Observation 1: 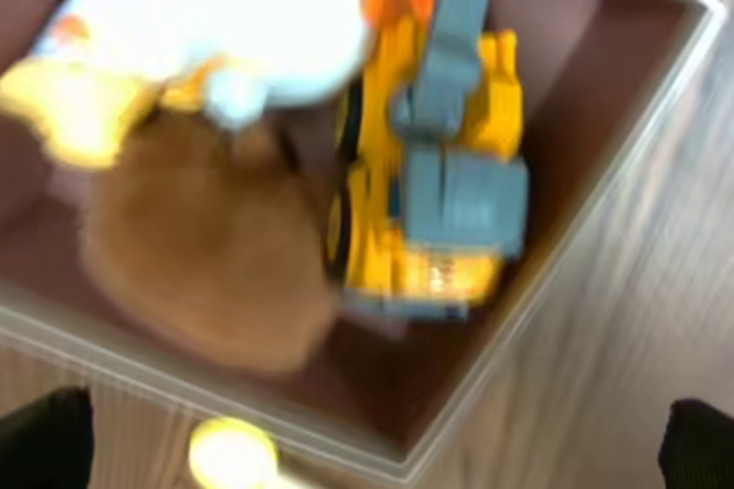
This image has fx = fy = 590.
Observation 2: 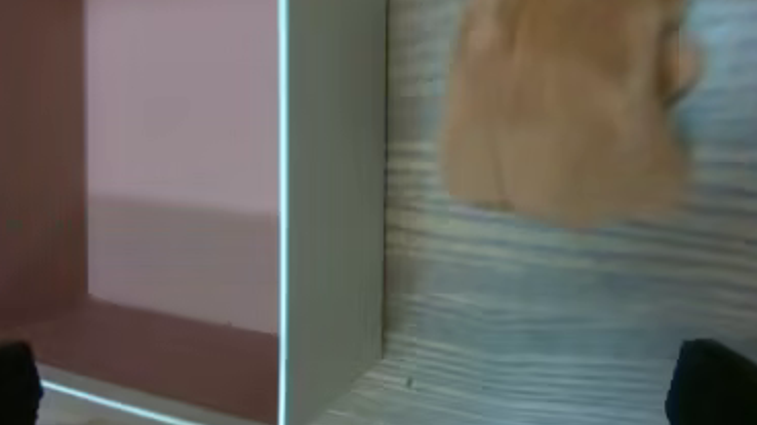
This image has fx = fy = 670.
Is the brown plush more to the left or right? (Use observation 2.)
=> right
